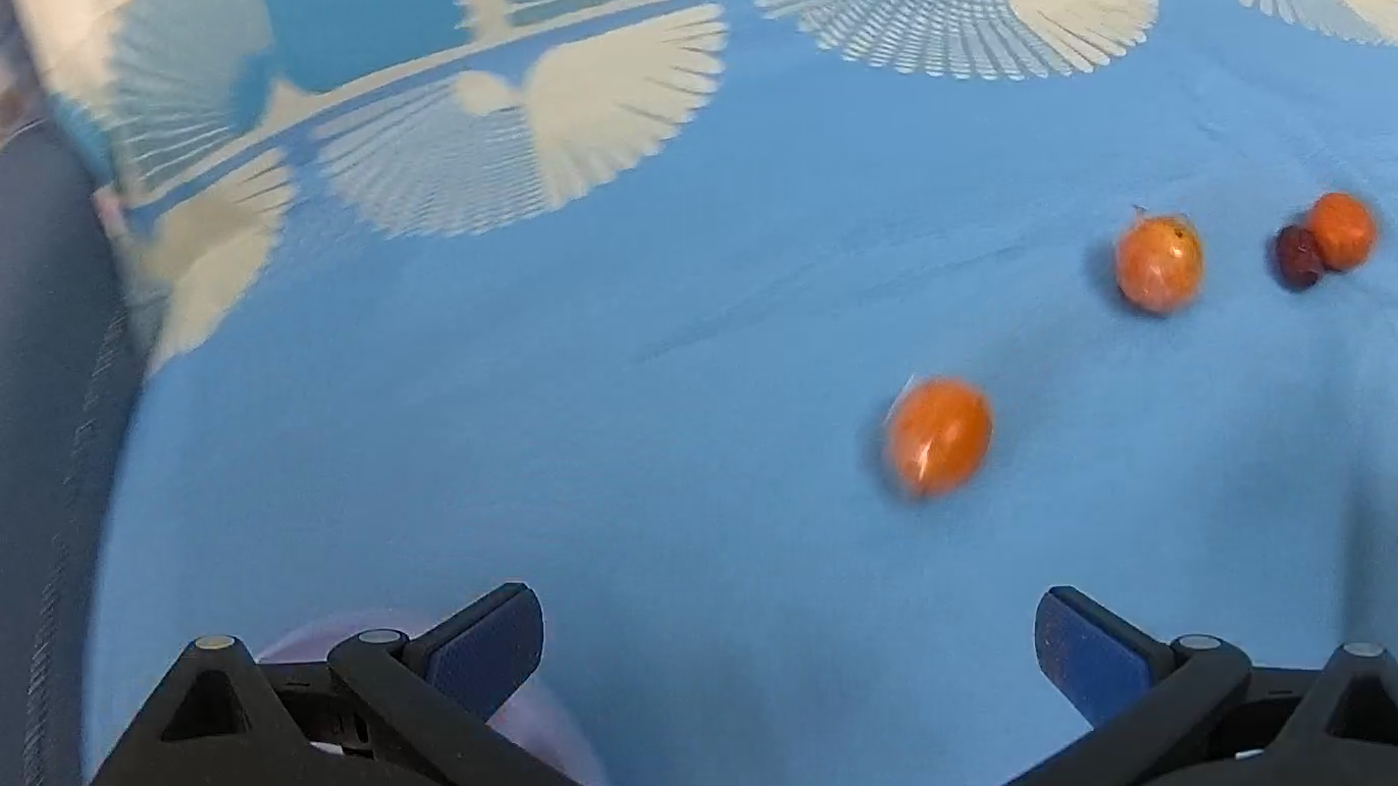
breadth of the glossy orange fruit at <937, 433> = 0.036 m
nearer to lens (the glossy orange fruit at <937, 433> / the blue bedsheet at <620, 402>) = The glossy orange fruit
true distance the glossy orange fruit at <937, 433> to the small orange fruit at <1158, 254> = 0.122 m
